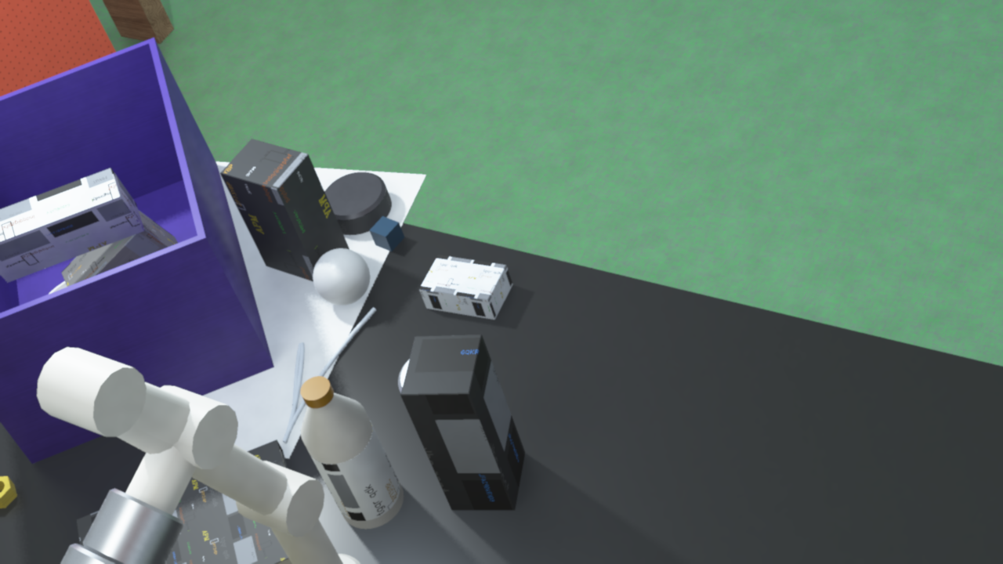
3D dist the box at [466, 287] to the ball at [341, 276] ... 0.15 m
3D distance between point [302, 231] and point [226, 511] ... 0.36 m
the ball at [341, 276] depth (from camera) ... 1.79 m
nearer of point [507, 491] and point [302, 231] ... point [507, 491]
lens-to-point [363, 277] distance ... 1.81 m
